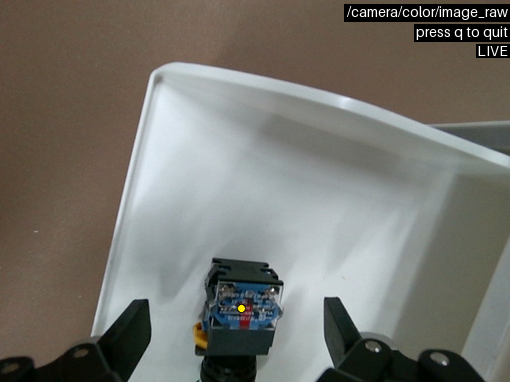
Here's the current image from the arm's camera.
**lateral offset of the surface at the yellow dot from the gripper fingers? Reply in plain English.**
Roughly 0.3 centimetres to the right for the surface at the yellow dot.

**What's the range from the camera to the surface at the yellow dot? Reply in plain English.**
It's 15.3 centimetres away.

